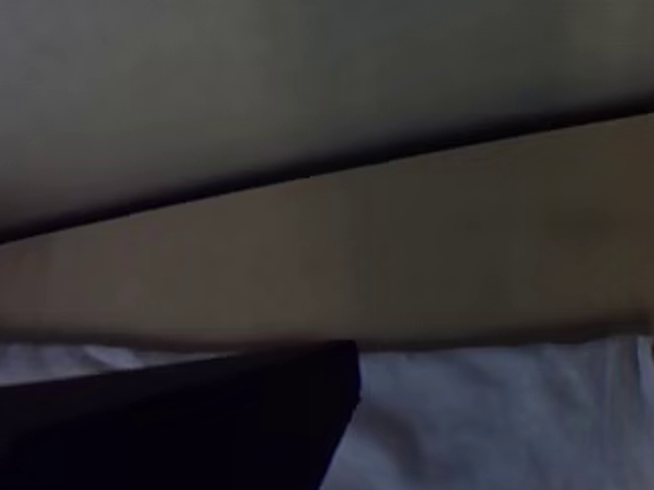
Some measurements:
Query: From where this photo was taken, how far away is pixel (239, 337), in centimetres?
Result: The camera is 27.3 cm from pixel (239, 337).
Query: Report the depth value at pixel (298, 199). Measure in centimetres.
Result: It's about 28.4 cm away.
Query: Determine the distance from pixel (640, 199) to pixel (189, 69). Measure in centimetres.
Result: Roughly 17.3 cm.
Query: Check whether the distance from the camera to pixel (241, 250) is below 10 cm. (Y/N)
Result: N
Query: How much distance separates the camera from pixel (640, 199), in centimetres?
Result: About 21.1 cm.
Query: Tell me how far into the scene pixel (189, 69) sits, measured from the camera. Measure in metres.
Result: That's 0.260 m.
